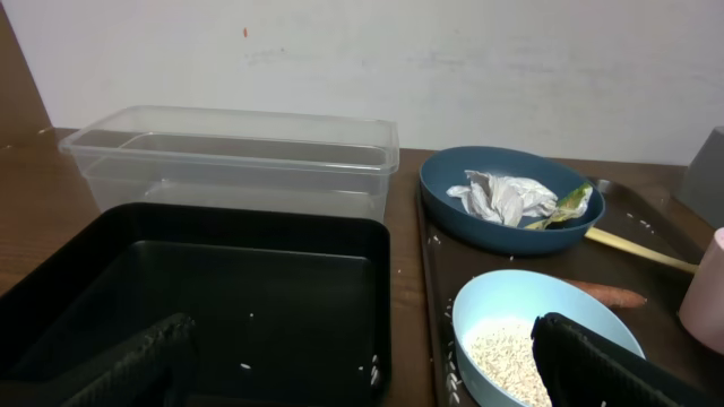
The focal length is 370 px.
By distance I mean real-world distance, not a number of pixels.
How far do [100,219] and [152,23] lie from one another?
1.160 feet

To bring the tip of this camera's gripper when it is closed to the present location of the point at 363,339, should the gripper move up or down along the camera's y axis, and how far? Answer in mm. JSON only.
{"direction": "down", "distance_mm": 71}

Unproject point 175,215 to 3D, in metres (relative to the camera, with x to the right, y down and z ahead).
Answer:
(-0.185, 0.011, 0.359)

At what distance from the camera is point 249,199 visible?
0.36 m

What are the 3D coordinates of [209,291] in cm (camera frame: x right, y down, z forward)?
(-13.5, 7.6, 31.9)

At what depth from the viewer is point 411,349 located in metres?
0.28

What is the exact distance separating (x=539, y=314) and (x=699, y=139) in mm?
554

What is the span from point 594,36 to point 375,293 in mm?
497

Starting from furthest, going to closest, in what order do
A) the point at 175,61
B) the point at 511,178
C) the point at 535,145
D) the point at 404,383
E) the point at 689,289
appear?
1. the point at 535,145
2. the point at 175,61
3. the point at 511,178
4. the point at 689,289
5. the point at 404,383

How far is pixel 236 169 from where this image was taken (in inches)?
13.32

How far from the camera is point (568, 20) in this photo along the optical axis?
515 millimetres

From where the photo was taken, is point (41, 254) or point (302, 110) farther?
point (302, 110)

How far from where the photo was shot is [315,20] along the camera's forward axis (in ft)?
1.73

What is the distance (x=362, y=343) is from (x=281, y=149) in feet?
0.89

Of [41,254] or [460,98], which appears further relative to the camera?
[460,98]

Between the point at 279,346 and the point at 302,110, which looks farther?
the point at 302,110

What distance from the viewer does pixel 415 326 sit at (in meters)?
0.30

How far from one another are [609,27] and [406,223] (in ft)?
1.37

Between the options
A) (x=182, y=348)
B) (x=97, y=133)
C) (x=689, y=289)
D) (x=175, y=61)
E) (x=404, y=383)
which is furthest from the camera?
(x=175, y=61)

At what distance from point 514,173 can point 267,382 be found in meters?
0.39

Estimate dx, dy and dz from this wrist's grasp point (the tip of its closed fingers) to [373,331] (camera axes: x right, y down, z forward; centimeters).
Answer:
(0.8, 6.7, 19.5)

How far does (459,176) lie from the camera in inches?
19.25

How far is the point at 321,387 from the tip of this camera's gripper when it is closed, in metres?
0.18

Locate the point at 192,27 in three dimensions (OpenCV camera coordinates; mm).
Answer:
(-253, -259, 536)

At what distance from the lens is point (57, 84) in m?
0.58

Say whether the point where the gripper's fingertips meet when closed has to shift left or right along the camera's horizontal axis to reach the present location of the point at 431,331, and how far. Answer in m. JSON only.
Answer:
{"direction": "right", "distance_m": 0.053}

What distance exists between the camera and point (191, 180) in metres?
0.35
